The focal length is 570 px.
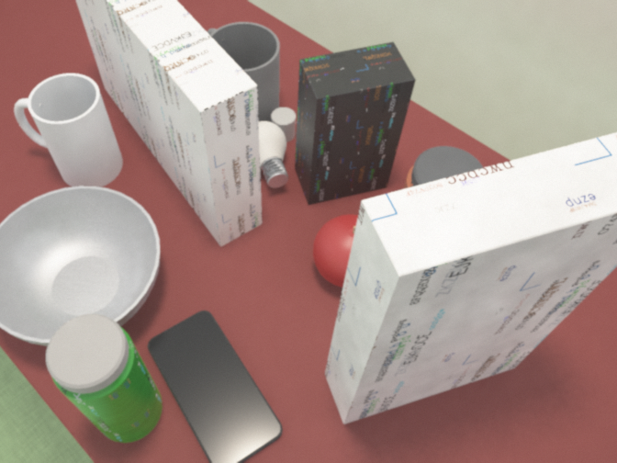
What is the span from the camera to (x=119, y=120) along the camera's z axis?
0.725 m

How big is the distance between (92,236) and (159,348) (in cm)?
15.5

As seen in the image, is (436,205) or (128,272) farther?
(128,272)

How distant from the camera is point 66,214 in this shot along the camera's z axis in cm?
60.4

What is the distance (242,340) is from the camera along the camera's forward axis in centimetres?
57.1

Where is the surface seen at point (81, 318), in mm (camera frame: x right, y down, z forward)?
(-167, 64, 411)

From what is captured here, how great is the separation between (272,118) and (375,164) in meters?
0.144

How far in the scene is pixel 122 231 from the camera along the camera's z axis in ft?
2.000

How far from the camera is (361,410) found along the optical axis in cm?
50.7

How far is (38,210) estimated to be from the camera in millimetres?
587

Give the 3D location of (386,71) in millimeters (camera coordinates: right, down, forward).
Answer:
(73, -151, 549)

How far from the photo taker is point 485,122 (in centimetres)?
97.5

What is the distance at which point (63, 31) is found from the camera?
815mm

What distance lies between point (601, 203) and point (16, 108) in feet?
1.882

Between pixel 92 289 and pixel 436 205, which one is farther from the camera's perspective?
pixel 92 289

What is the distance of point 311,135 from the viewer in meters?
0.575

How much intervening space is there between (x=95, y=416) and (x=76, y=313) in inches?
6.54

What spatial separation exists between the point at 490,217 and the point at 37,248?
0.477 meters

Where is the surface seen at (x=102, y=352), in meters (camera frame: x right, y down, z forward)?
(-0.146, 0.086, 0.398)

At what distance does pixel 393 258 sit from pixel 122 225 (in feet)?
1.294
